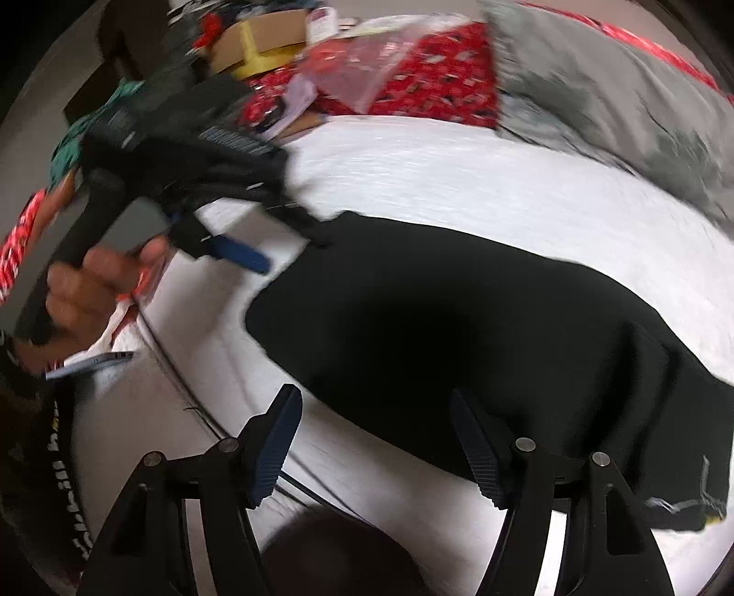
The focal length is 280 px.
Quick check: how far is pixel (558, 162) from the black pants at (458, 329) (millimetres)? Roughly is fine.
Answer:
Approximately 325 mm
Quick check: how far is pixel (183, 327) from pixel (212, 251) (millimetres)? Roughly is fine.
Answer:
Approximately 86 mm
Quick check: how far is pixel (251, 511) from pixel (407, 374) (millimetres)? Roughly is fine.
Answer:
Approximately 138 mm
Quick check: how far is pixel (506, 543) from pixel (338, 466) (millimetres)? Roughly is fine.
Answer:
Approximately 127 mm
